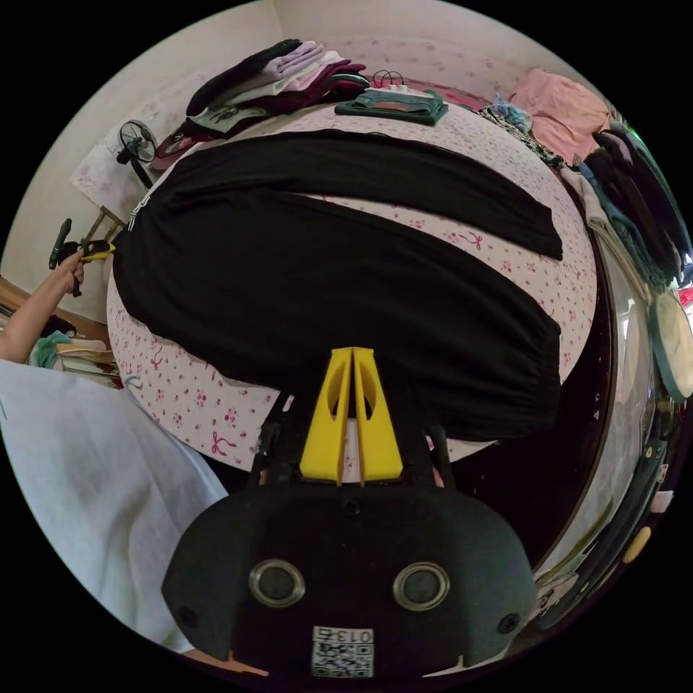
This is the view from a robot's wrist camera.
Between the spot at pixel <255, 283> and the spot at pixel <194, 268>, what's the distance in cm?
Looks like 11.3 cm.

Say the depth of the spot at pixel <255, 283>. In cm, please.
Somewhere near 19.5 cm.

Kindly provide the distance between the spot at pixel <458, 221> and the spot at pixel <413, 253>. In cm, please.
That's roughly 9.2 cm.

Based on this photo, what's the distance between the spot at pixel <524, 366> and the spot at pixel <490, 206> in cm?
I get 22.2 cm.

